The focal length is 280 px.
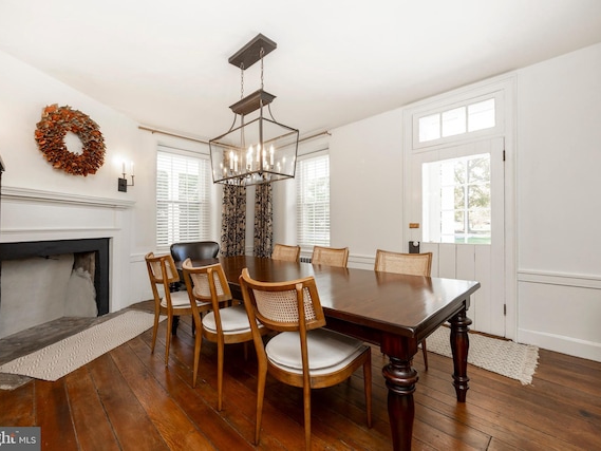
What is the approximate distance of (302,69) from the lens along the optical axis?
2.63 m

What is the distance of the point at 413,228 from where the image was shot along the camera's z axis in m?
3.26

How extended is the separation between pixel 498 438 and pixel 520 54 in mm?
2861

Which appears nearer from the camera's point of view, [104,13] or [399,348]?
[399,348]

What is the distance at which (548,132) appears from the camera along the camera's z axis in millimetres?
2441

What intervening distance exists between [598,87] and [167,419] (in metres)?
3.93

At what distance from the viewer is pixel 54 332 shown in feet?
9.75

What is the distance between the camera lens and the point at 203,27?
82.2 inches

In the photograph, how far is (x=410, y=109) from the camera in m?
3.28

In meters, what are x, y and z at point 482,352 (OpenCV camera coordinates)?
(1.57, 1.09, 2.39)

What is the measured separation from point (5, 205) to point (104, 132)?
1.34m

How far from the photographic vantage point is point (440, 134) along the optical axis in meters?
3.07

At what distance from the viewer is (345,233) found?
13.0 feet

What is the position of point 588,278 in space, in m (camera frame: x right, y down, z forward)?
(2.37, 0.43, 2.25)

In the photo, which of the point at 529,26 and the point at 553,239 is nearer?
the point at 529,26

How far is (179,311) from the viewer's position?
2347mm

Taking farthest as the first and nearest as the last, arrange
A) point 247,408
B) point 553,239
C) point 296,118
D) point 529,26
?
point 296,118 → point 553,239 → point 529,26 → point 247,408

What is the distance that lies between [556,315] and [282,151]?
413cm

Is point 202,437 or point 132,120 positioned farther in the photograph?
point 132,120

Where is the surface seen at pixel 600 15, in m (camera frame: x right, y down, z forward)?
(2.09, -1.46, 1.91)

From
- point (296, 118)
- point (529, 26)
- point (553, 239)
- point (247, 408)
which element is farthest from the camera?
point (296, 118)

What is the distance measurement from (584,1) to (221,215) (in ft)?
15.3

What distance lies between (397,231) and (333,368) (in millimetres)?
2381
